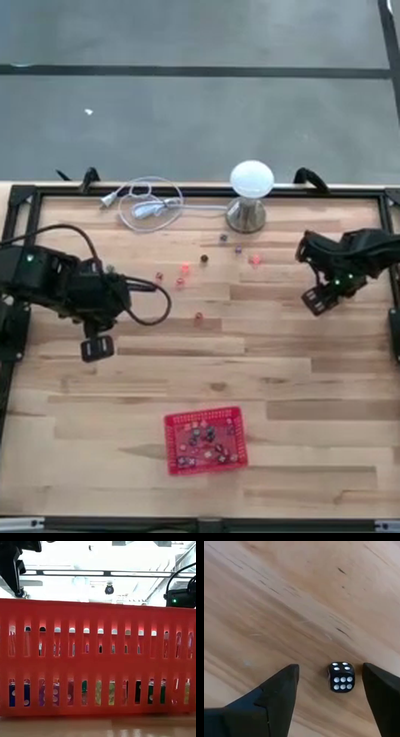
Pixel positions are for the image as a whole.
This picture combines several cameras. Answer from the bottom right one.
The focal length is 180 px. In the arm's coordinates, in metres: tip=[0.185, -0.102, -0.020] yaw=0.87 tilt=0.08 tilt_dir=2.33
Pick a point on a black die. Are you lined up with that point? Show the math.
Black die: pixel (340, 676)
Going straight down, the gripper lands at: (332, 668)
Offset right in the picture ≈ 0.004 m
Offset up in the picture ≈ -0.002 m
Picture right, in the arm's axes = (cos(yaw), sin(yaw)) = (cos(0.87), sin(0.87)) = (0.645, 0.764)
Picture up, in the arm's axes = (-sin(yaw), cos(yaw)) = (-0.764, 0.645)
Move = offset right × picture right + offset up × picture up = 0.004 × (0.645, 0.764) + (-0.002) × (-0.764, 0.645) = (0.004, 0.002) m
Goal = tip + move = (0.185, -0.102) + (0.004, 0.002) = (0.189, -0.100) m
Distance to move = √(0.004² + 0.002²) = 0.004 m
Lined up (within 0.02 m)? 0.004 < 0.02, so yes
